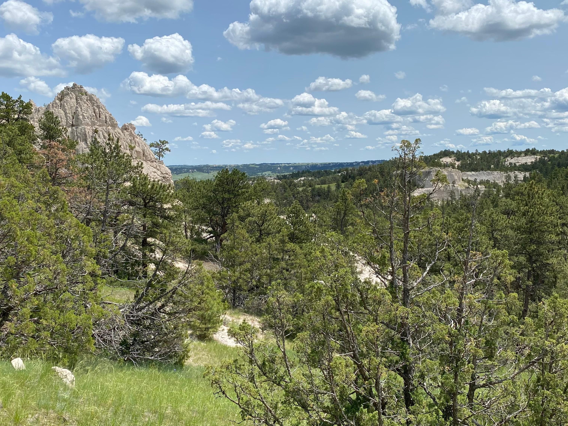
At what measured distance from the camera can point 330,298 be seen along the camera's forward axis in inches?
175

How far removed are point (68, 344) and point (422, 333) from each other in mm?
7184

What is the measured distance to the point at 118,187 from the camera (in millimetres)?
19045

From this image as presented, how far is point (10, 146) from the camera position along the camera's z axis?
22992 millimetres

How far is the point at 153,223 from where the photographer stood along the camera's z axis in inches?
884

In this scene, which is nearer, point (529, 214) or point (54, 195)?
point (54, 195)

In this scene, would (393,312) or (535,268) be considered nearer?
(393,312)

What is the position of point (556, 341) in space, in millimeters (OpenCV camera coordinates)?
(3054, 1445, 4074)

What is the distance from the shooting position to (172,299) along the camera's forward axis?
1127 cm

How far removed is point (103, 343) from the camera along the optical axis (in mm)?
9897

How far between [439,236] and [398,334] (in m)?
1.85

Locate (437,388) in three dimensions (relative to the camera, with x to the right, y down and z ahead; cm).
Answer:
(236, 269, 565)

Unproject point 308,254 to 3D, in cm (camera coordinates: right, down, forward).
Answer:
(155, 256, 2283)

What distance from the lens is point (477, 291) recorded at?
18.5 ft

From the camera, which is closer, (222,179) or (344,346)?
(344,346)

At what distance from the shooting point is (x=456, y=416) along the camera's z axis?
3.80 meters

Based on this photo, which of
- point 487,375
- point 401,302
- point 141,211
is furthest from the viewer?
point 141,211

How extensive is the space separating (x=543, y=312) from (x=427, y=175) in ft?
7.47

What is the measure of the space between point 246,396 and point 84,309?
5.82 m

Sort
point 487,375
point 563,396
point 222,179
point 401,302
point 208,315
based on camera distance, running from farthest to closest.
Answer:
1. point 222,179
2. point 208,315
3. point 401,302
4. point 487,375
5. point 563,396

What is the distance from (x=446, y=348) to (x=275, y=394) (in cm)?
227

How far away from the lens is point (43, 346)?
7.94 m

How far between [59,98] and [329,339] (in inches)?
3570
